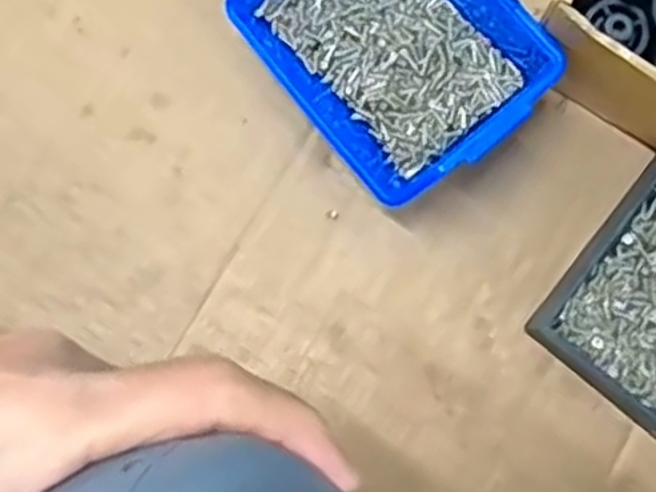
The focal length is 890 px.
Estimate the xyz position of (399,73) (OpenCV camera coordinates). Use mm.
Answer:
(29, -69, 343)

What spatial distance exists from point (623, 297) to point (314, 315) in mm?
116

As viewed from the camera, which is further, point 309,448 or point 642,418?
point 642,418

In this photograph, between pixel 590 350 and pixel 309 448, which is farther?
pixel 590 350

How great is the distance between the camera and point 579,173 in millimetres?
347

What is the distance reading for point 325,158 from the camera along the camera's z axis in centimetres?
35.4

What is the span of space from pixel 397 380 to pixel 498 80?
12.1cm

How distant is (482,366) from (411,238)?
55mm

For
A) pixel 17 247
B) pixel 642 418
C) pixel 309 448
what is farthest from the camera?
pixel 17 247

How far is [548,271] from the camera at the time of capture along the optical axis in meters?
0.343

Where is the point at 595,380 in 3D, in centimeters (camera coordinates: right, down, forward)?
(9.8, 4.8, 32.4)

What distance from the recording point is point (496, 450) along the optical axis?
0.342 m

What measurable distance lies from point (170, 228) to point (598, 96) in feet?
0.582

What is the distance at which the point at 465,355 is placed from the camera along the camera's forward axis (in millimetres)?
344

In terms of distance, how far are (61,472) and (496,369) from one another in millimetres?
188

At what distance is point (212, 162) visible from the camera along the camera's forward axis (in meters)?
0.355

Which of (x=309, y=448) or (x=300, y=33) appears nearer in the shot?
(x=309, y=448)

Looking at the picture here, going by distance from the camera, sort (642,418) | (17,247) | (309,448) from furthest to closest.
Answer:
1. (17,247)
2. (642,418)
3. (309,448)

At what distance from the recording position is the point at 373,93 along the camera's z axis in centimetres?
34.3

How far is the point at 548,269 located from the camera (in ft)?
1.126

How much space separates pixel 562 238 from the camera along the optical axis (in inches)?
13.56

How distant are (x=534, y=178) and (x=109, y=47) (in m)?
0.180

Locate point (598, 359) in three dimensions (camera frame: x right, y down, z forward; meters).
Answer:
(0.099, 0.040, 0.324)
